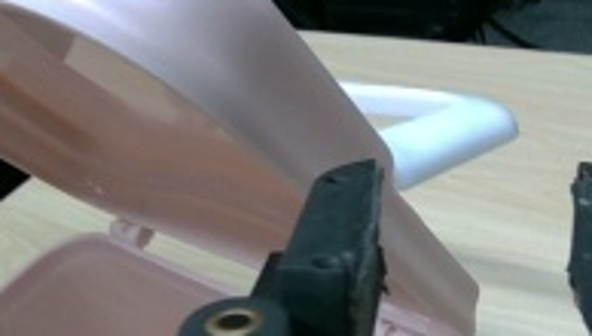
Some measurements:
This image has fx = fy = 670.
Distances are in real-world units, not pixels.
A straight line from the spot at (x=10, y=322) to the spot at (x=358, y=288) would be 277 mm long.
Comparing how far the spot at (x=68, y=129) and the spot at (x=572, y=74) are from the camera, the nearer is the spot at (x=68, y=129).
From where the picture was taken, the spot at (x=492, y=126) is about 179 mm away.
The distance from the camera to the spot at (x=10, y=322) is 315 mm.
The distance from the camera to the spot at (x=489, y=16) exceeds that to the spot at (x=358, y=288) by 1761 mm.
